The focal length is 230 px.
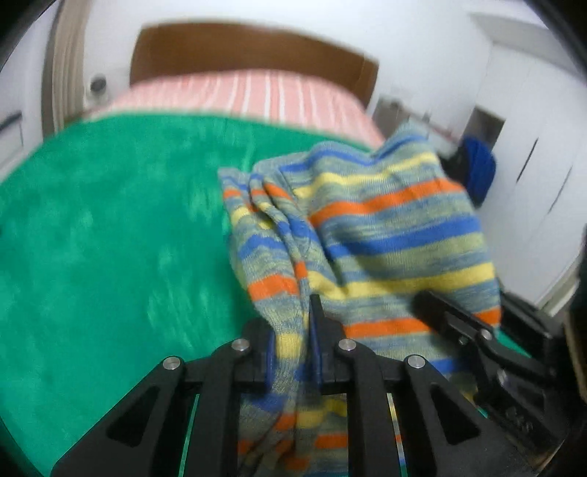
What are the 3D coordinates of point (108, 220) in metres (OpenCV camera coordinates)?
(-0.279, -0.033, 0.258)

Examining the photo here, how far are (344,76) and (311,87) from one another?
41.3cm

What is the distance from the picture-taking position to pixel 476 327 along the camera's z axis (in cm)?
10.6

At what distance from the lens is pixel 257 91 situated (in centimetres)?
106.6

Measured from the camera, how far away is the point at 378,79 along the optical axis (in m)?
1.402

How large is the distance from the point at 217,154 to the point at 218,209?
0.208m

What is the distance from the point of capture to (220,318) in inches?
8.71

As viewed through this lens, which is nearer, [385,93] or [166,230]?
[166,230]

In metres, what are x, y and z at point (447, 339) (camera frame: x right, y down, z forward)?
(0.099, 0.062, 0.110)

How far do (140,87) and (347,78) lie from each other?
1.486 metres

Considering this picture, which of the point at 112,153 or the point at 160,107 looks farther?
the point at 160,107

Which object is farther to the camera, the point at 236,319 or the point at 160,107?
the point at 160,107

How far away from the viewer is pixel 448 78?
1.275 metres

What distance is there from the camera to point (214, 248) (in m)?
0.287

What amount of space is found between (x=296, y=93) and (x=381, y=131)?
3.082 ft

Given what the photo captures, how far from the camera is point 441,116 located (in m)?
1.570

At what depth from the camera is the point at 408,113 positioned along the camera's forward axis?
54.32 inches

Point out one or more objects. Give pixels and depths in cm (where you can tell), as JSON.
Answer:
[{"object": "dark blue garment", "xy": [477, 173], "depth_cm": 138.4}, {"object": "striped pink sheet", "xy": [250, 95], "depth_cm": 104.6}, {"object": "green bedspread", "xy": [110, 239], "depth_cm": 23.9}, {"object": "folded striped knit garment", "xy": [385, 235]}]
